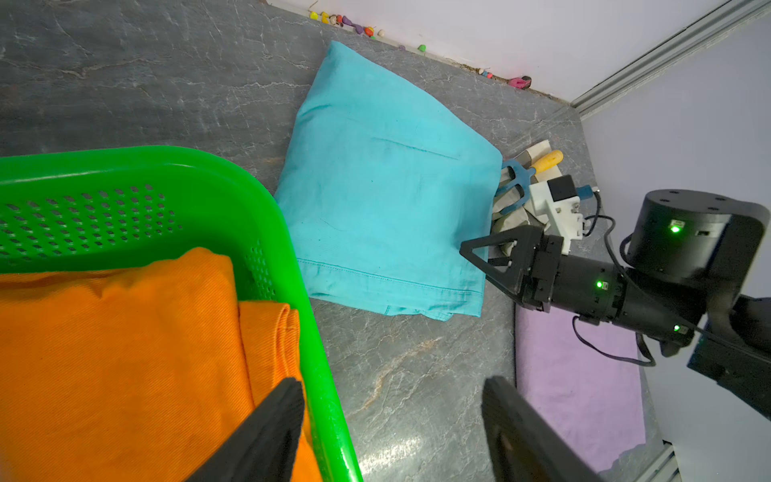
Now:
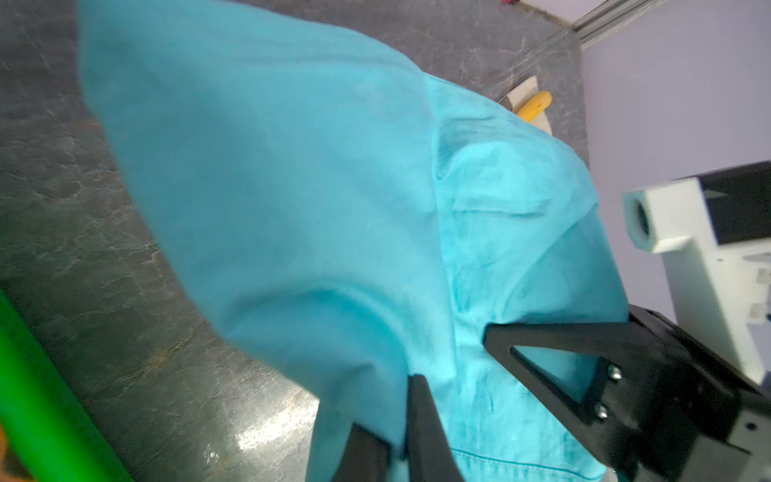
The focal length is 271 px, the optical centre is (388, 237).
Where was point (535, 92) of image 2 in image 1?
[549, 150]
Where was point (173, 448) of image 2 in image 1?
hidden
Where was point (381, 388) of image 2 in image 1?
moved
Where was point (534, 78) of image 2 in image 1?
[547, 141]
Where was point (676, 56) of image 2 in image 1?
[660, 121]
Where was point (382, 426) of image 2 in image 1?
moved
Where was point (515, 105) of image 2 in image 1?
[533, 157]
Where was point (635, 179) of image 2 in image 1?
hidden
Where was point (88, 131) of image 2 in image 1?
[265, 165]
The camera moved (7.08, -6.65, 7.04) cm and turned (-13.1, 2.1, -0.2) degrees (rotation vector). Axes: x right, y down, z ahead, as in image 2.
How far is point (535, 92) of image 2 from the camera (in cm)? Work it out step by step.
Match in image 1: (549, 150)
Lens distortion: small, but non-square pixels can throw off triangulation
Estimated depth ≈ 43.6 cm
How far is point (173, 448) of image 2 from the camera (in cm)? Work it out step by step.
Match in image 1: hidden, so can't triangulate
Estimated depth ≈ 21.5 cm
